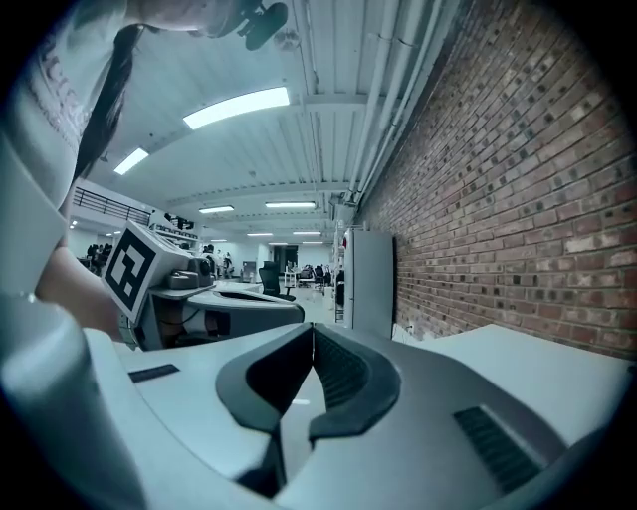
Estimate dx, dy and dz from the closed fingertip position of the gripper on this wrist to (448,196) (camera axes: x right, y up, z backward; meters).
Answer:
(0.960, 0.435, -0.724)

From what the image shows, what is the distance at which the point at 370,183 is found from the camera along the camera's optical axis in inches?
102.24

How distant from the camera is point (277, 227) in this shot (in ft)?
14.752

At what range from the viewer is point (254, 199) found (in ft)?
11.881

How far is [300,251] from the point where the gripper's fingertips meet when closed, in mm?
4883

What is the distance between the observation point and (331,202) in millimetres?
3778

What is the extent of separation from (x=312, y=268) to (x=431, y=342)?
4.429 meters

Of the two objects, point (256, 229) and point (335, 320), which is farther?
point (256, 229)

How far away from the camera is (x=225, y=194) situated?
11.059 ft

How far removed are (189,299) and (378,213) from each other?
8.762ft

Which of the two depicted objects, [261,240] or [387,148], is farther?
[261,240]

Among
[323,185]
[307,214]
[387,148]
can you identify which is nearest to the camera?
[387,148]

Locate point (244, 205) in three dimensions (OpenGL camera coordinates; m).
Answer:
(-1.957, 1.236, -3.865)

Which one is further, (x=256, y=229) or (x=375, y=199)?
(x=256, y=229)

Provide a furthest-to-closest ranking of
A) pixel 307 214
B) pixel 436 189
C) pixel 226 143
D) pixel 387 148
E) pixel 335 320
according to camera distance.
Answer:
pixel 307 214
pixel 335 320
pixel 226 143
pixel 387 148
pixel 436 189

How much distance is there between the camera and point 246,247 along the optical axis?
16.637 feet

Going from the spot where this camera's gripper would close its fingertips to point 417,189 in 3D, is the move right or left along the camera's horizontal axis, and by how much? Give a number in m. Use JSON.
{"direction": "right", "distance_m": 0.996}

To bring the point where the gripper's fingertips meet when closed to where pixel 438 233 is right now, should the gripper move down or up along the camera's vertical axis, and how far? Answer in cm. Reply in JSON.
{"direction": "up", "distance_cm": 18.3}

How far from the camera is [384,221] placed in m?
2.150

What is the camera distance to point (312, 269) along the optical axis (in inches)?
191.02

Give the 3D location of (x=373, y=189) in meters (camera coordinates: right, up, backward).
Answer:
(1.114, 1.144, -2.626)

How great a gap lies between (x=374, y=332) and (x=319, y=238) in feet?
11.005

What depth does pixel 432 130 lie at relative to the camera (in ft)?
2.757

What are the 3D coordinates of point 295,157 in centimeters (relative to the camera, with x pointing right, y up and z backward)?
(-35.0, 163.9, -241.5)

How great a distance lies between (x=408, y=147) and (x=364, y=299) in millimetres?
1779

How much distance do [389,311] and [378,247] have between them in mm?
800

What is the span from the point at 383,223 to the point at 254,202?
3212mm
